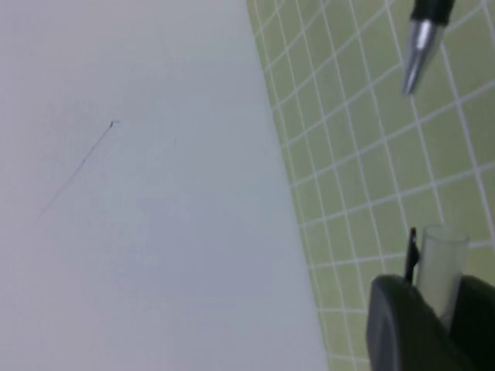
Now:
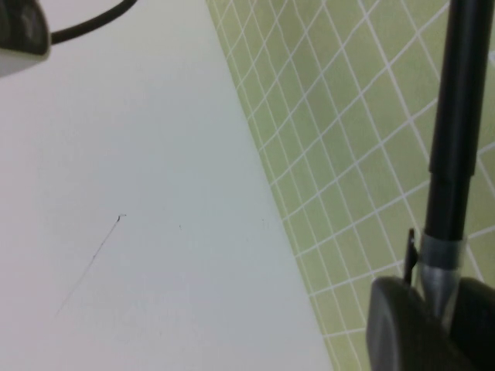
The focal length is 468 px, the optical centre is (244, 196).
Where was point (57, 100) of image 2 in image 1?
out of view
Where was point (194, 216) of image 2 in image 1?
[198, 104]
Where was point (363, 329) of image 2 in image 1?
[352, 243]
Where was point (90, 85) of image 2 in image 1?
out of view
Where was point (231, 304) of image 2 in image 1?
[222, 200]
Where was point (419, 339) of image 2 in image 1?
on the gripper
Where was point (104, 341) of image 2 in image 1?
[89, 210]
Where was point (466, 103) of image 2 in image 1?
moved
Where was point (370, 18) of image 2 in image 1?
out of view
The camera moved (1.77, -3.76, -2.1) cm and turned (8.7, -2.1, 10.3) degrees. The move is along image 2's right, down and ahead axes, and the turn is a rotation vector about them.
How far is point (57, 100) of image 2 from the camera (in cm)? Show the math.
Same point in image 1: out of view, so can't triangulate
Depth ≈ 56.6 cm
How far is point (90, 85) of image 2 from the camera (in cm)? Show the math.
Same point in image 1: out of view, so can't triangulate
Depth ≈ 59.1 cm
